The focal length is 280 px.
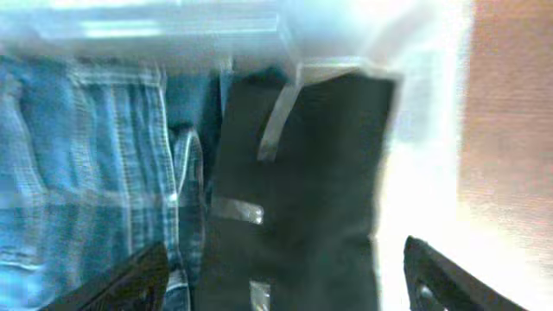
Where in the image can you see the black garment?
(301, 180)

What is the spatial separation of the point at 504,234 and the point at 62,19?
1.389 feet

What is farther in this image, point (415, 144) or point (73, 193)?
point (415, 144)

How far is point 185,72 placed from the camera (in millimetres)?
230

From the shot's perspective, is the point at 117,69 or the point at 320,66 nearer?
the point at 117,69

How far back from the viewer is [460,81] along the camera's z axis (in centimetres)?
27.3

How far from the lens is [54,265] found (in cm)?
22.2

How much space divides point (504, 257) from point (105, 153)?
1.260ft

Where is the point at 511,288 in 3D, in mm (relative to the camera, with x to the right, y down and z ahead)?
(240, 136, 280)

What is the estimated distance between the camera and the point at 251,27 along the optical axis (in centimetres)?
19.8

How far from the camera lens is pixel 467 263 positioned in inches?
11.21

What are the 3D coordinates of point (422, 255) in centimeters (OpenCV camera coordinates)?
(4.1, 2.7, 7.6)

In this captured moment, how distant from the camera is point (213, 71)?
0.242 metres

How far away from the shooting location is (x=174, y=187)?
0.232 m

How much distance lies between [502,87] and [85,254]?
402 millimetres

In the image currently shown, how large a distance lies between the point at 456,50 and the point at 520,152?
117 millimetres

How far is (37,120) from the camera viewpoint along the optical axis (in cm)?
21.4

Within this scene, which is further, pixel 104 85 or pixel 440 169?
pixel 440 169
